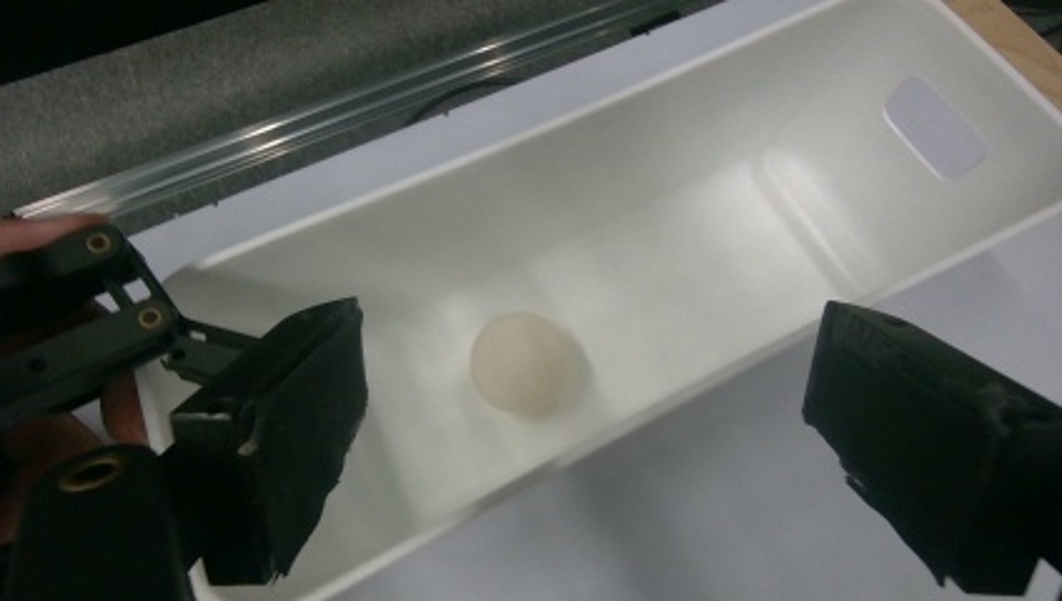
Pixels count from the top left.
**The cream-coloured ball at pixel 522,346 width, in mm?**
I'd say 43 millimeters.

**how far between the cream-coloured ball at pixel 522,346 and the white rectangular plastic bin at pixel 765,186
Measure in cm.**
I get 14.4 centimeters.

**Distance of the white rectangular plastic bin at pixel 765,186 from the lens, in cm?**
It's 26.7 centimeters away.

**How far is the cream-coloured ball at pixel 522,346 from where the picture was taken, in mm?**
243 millimeters or so.

